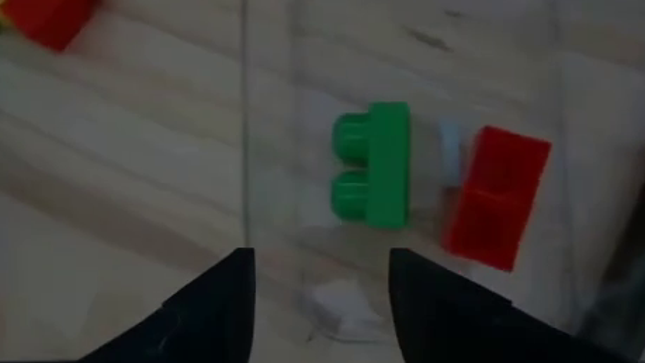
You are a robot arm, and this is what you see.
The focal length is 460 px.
Input: What's nearer the camera in this picture, the red block at (496, 197) or point (262, 349)?
Output: red block at (496, 197)
Input: Using depth, how far is the red block at (496, 197) from point (262, 349)? Measure in mm.
Output: 159
Input: Report the depth value at the green block at (374, 163). Measure in mm.
Output: 242
Input: Say whether point (249, 235) is located less than 100 millimeters from the camera that shot this.
Output: no
Input: Give me the direct distance from point (65, 268) to the green block at (374, 163). Measure in mm.
Output: 216
Input: Tell me if point (285, 163) is nearer to the camera than 100 millimeters.
Output: no
